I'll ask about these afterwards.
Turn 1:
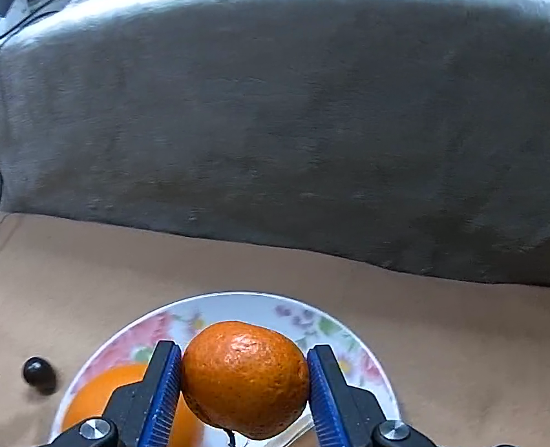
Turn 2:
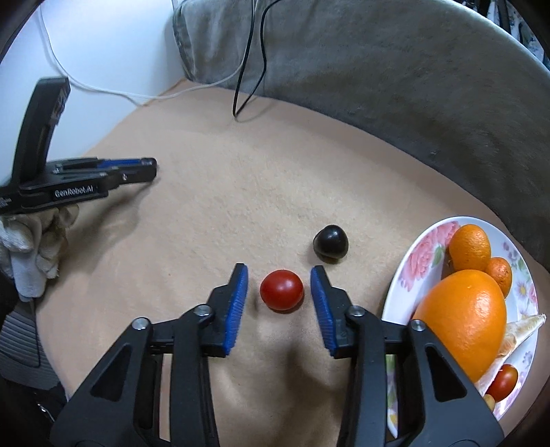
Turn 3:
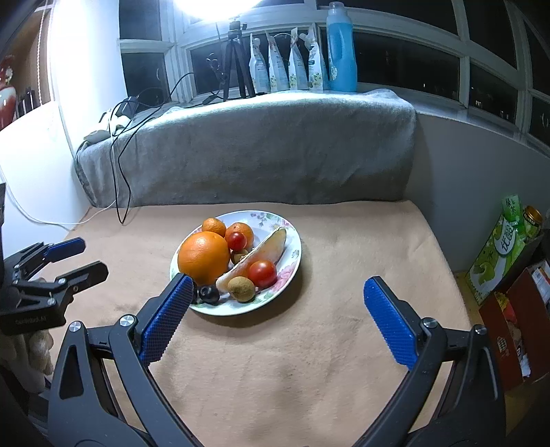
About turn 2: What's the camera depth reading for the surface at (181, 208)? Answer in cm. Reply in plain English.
17.3 centimetres.
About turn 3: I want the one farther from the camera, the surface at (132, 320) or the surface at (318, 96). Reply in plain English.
Probably the surface at (318, 96).
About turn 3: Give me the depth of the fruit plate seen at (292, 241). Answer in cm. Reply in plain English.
Around 27.1 centimetres.
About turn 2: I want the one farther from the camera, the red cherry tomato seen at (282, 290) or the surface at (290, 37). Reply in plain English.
I'd go with the surface at (290, 37).
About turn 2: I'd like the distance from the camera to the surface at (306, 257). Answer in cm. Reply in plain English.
Estimated at 14.4 centimetres.
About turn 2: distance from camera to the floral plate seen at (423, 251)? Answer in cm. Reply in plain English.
The depth is 11.4 centimetres.
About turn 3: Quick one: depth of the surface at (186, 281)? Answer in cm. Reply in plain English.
The camera is 10.3 centimetres from the surface at (186, 281).
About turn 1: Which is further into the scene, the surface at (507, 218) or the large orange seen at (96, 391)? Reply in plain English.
The surface at (507, 218) is deeper.
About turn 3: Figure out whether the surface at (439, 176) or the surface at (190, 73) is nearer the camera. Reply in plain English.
The surface at (439, 176).
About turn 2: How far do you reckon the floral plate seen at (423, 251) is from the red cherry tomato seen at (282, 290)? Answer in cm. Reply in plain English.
Straight line: 9.5 centimetres.
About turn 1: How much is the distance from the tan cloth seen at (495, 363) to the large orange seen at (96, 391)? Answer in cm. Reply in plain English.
About 21.7 centimetres.
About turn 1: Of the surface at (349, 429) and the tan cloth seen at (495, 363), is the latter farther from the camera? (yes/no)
Yes.
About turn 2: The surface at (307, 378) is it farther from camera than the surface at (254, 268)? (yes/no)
No.
